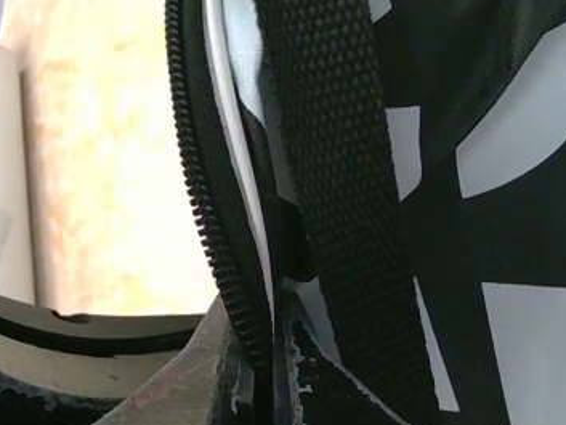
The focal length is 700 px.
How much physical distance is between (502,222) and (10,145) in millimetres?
423

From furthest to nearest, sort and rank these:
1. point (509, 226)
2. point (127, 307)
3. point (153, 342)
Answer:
point (127, 307) > point (509, 226) > point (153, 342)

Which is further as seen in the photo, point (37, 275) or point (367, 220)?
point (37, 275)

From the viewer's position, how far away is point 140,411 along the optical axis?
0.276 feet

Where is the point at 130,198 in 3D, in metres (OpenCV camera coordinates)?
(-0.095, -0.009, 0.432)

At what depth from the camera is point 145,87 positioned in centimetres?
43.6

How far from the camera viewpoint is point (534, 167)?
21.1 cm

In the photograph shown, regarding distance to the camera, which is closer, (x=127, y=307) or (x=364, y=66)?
(x=364, y=66)

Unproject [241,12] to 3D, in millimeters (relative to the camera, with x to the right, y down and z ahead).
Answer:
(-7, -35, 120)

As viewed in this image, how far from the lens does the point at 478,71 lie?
0.680ft

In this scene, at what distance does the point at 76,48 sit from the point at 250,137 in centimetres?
43.7

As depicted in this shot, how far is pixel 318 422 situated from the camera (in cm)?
8.0

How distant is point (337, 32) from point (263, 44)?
13mm

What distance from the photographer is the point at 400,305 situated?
0.13m

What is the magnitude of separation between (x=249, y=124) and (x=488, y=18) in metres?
0.11

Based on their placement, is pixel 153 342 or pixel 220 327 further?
pixel 153 342

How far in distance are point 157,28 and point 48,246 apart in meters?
0.18

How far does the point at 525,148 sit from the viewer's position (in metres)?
0.21

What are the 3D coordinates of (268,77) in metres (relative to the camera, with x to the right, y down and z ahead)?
(-0.003, -0.023, 0.120)

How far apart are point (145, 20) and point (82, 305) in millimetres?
191

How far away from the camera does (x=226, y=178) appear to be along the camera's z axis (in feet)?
0.39

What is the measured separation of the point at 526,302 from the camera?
0.21 m

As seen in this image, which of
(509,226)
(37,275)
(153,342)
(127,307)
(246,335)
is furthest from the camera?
(37,275)
